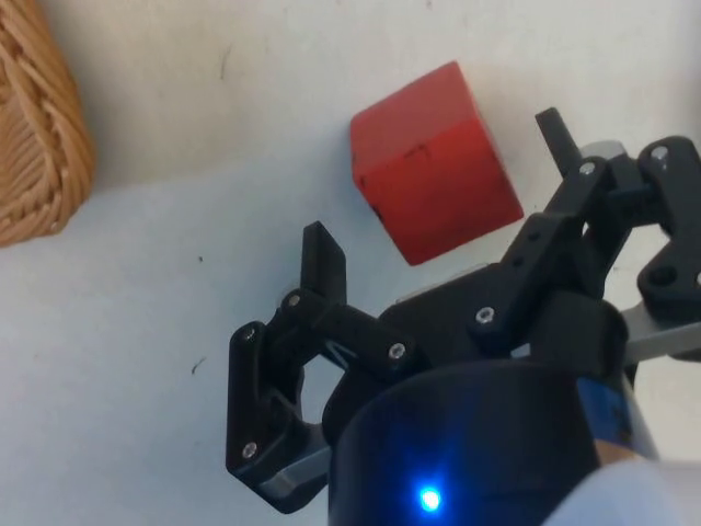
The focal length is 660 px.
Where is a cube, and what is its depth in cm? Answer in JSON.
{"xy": [426, 153], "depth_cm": 23.1}
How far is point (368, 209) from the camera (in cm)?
30.5
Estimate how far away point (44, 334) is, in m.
0.350
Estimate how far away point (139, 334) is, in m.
0.352
